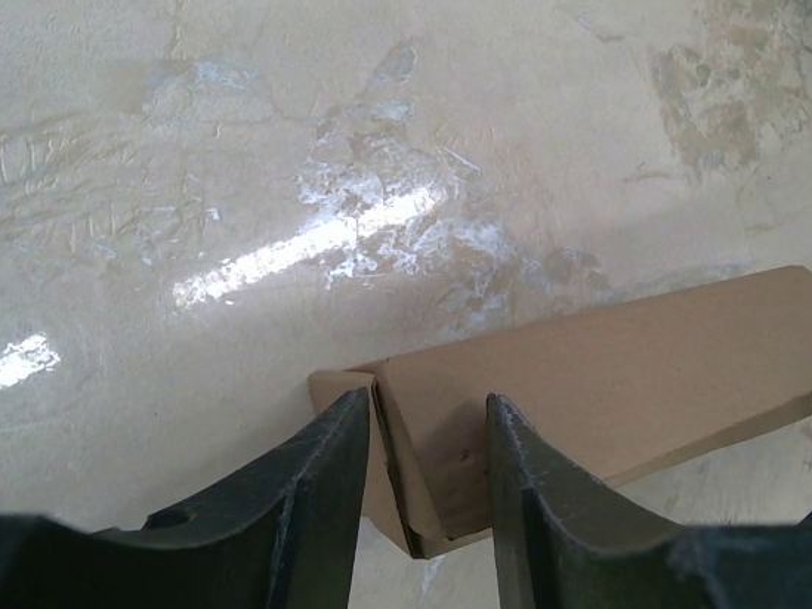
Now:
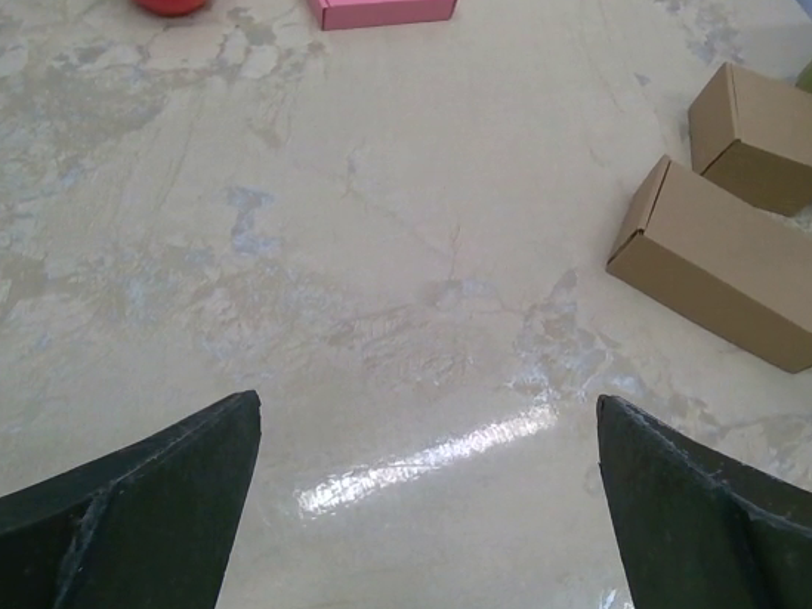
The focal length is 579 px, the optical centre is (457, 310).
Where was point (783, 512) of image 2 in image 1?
on the gripper
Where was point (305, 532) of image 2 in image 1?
out of view
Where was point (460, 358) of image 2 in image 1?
[194, 211]
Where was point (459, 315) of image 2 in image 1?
[190, 130]
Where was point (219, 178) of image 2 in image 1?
out of view
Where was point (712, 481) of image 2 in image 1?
on the gripper
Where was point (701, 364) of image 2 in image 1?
[598, 199]
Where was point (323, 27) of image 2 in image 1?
out of view
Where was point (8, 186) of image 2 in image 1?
out of view
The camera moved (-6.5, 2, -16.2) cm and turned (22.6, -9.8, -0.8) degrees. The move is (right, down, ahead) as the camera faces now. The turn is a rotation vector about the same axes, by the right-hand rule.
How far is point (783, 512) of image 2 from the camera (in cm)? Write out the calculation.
Match in image 1: it moves with the camera, so can't triangulate
Depth by eye ≈ 7.5 cm
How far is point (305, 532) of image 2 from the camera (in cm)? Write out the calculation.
Match in image 1: out of view, so can't triangulate
Depth by eye ≈ 32.4 cm
